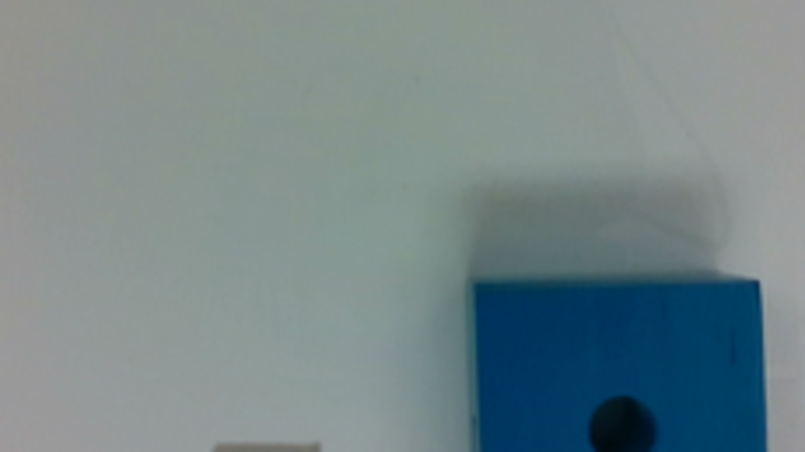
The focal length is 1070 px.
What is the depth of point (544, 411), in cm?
25.9
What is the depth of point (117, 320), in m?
0.284
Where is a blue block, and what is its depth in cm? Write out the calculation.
Pixel: (621, 432)
Edge pixels: (473, 429), (764, 425)
Apparent size = √((764 - 473)² + (429 - 425)²) = 291 px
Real size ≈ 6.9 cm
Distance = focal length · real size / apparent size = 1070 · 6.9 / 291 = 25.4 cm
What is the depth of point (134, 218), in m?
0.284
